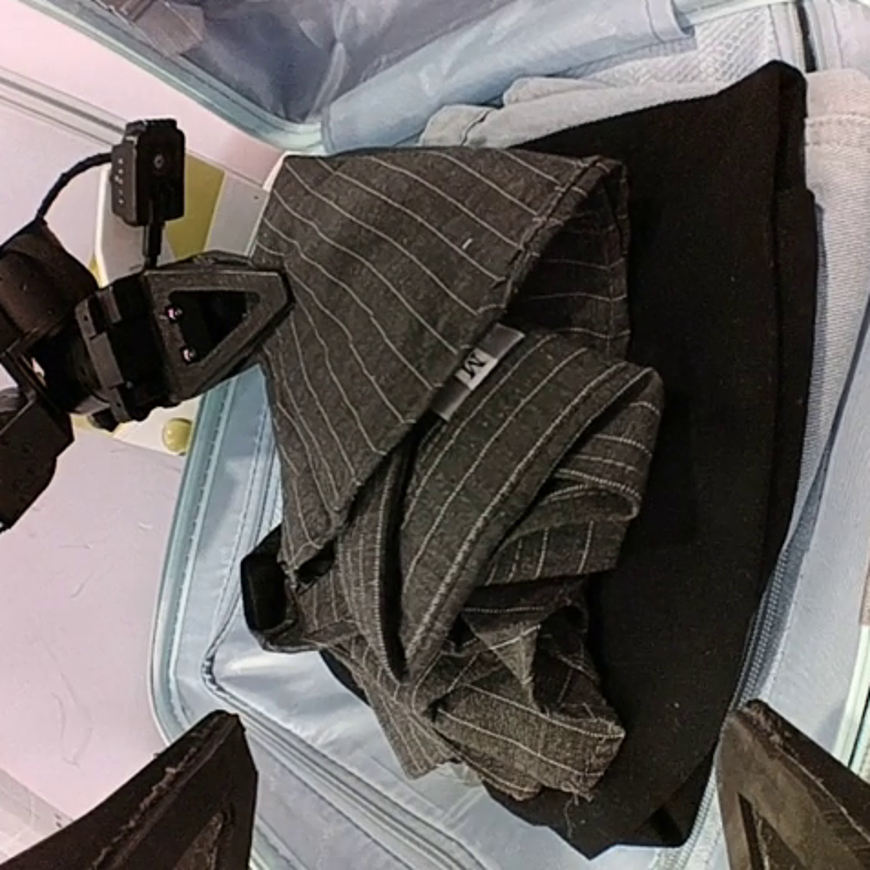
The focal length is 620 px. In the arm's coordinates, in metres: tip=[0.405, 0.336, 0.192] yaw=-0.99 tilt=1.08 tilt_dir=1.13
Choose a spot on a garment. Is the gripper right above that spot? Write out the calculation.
Garment: pixel (440, 542)
Spot straight below the gripper: (691, 710)
Error right in the picture ≈ -0.042 m
Error up in the picture ≈ 0.047 m
Picture right, in the arm's axes = (cos(yaw), sin(yaw)) = (cos(-0.99), sin(-0.99)) = (0.549, -0.836)
Picture up, in the arm's axes = (-sin(yaw), cos(yaw)) = (0.836, 0.549)
Move = error right * picture right + error up * picture up = -0.042 * (0.549, -0.836) + 0.047 * (0.836, 0.549) = (0.016, 0.061) m
New position = tip + move = (0.405, 0.336) + (0.016, 0.061) = (0.421, 0.397) m
Distance to move = sqrt(0.016^2 + 0.061^2) = 0.063 m
Lined up (within 0.02 m)? 0.063 >= 0.02, so no
